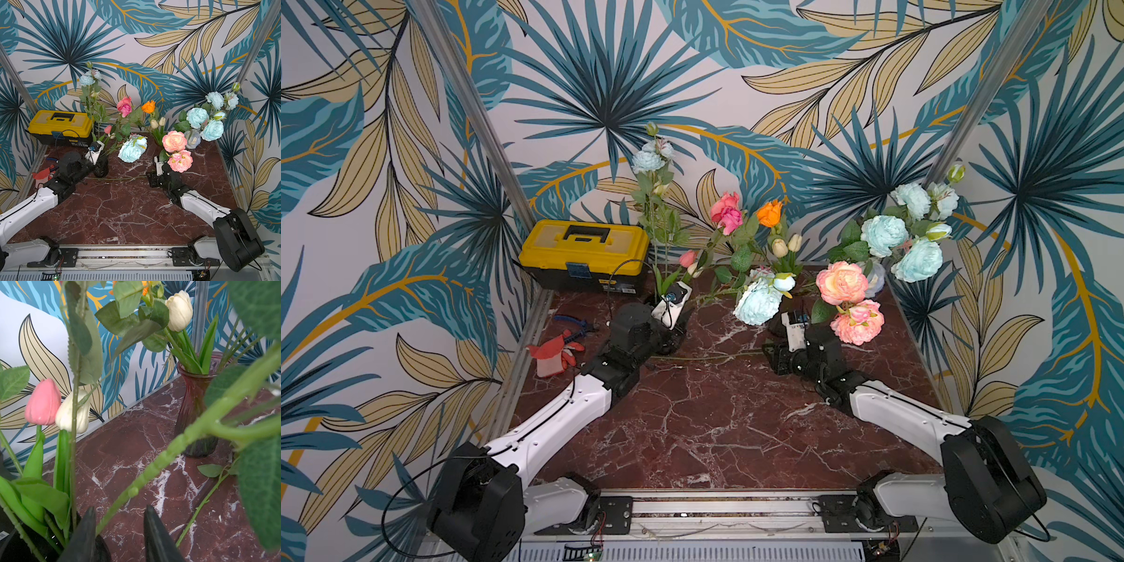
Say which is nearer to the lens: pixel [93, 532] or pixel [60, 351]. Tell me briefly.

Pretty sure it's pixel [93, 532].

Can you measure pixel [136, 292] to pixel [167, 545]? Tell me briefly.

It comes to 8.2 inches.

Tell me the distance between pixel [203, 489] and pixel [11, 413]. Tell me briefly.

About 19.6 inches.

